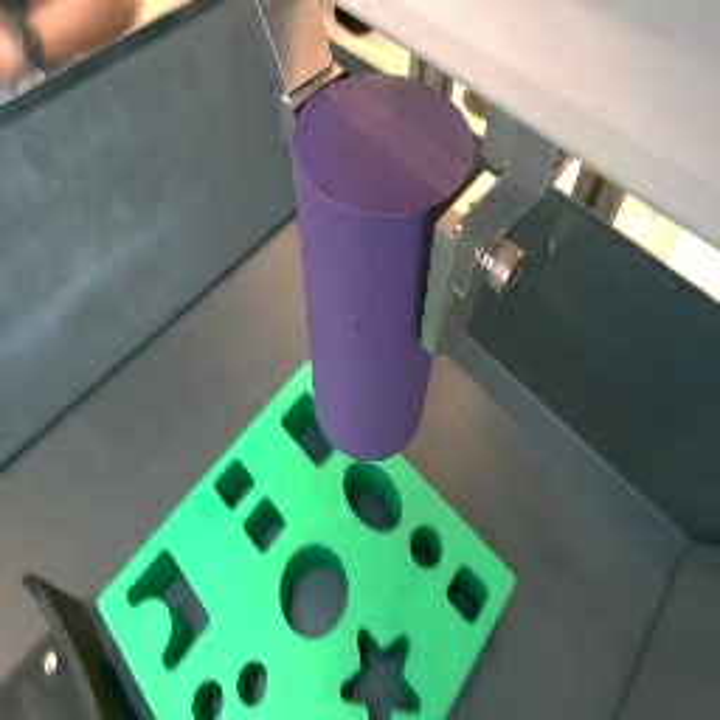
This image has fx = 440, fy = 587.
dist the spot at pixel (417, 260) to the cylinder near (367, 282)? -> 1.4 centimeters
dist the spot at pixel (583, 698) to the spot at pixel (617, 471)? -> 16.0 centimeters
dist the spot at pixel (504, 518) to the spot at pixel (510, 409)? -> 9.0 centimeters
